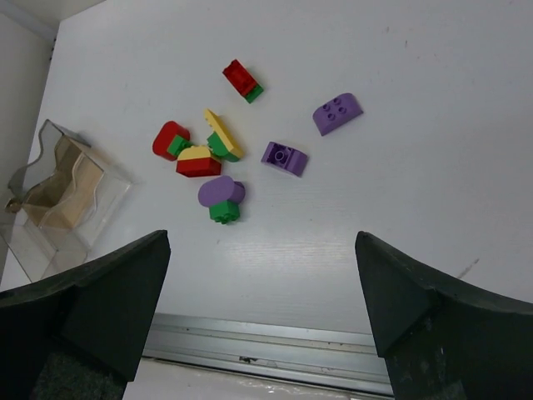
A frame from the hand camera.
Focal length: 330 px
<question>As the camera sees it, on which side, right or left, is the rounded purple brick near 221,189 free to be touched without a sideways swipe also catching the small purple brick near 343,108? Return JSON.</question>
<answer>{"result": "left"}</answer>
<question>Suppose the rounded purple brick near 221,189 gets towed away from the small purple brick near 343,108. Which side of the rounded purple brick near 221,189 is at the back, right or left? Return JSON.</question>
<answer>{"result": "right"}</answer>
